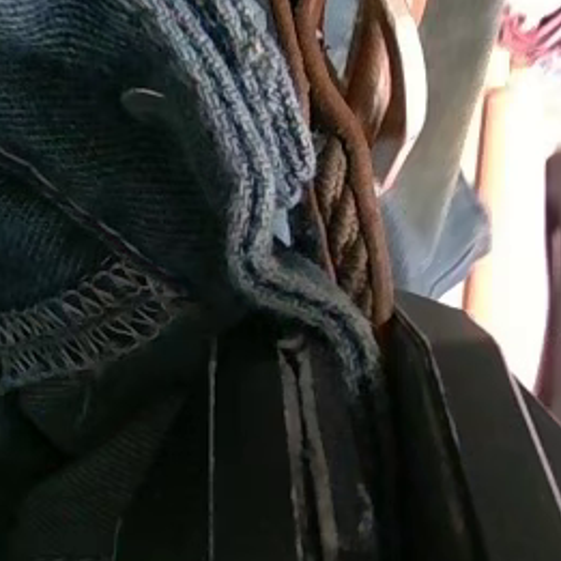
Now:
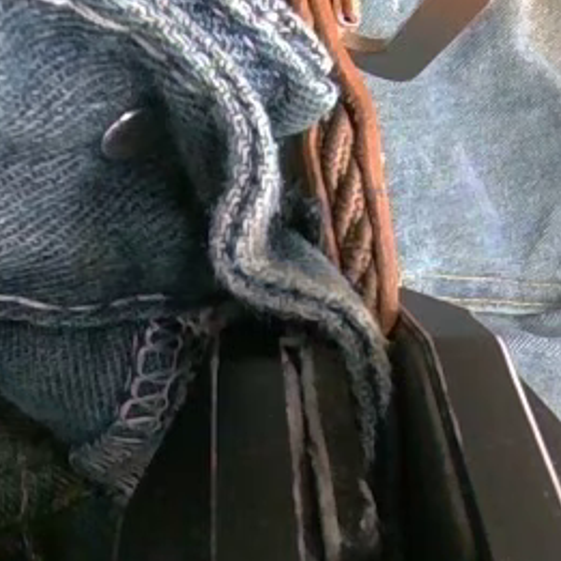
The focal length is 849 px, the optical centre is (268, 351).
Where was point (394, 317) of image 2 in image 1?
on the gripper
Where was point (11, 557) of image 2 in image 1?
out of view
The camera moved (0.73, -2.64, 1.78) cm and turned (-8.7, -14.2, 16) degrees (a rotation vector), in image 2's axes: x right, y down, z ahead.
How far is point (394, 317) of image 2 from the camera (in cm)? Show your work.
Match in image 1: it moves with the camera, so can't triangulate
Estimated depth ≈ 8.1 cm
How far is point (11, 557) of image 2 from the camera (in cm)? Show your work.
Match in image 1: out of view, so can't triangulate
Estimated depth ≈ 9.6 cm
